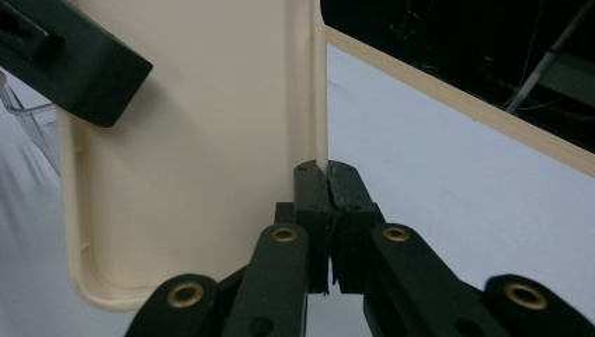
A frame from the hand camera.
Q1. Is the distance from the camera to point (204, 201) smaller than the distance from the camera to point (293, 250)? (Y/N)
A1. N

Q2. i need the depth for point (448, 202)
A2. 25.5 cm

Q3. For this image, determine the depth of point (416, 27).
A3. 172.5 cm

